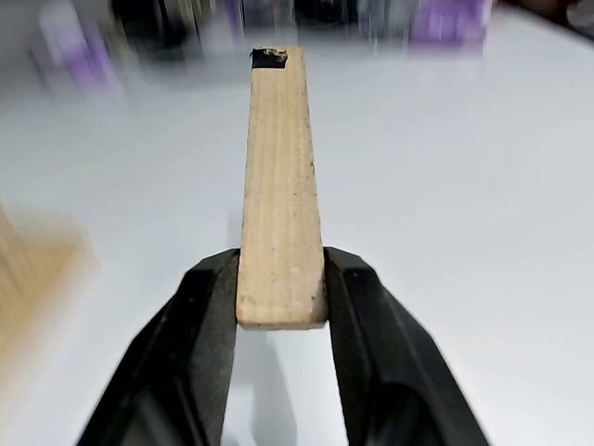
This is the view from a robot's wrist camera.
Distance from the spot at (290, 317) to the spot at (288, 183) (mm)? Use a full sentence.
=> In the real scene, the spot at (288, 183) and the spot at (290, 317) are separated by 52 mm, point to point.
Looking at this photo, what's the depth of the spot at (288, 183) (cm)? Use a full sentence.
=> In this image, the depth of the spot at (288, 183) is roughly 11.0 cm.
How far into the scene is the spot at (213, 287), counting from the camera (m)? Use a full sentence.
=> The distance from the camera to the spot at (213, 287) is 0.070 m.
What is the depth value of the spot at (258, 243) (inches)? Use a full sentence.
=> Looking through the camera, the spot at (258, 243) is about 3.7 in away.
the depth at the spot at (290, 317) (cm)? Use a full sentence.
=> Looking through the camera, the spot at (290, 317) is about 8.3 cm away.
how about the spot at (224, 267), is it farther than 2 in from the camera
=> yes
